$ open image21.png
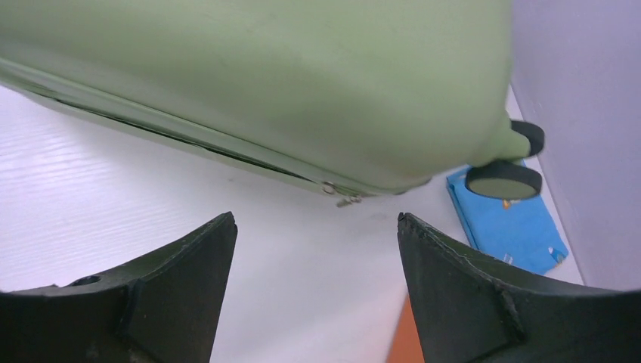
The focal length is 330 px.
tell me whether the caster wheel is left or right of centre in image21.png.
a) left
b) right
b) right
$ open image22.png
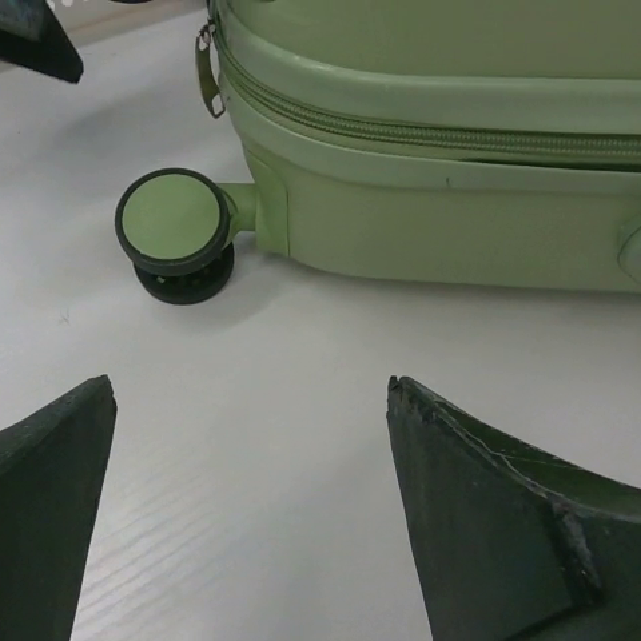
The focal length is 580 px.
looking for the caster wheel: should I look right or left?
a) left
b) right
a) left
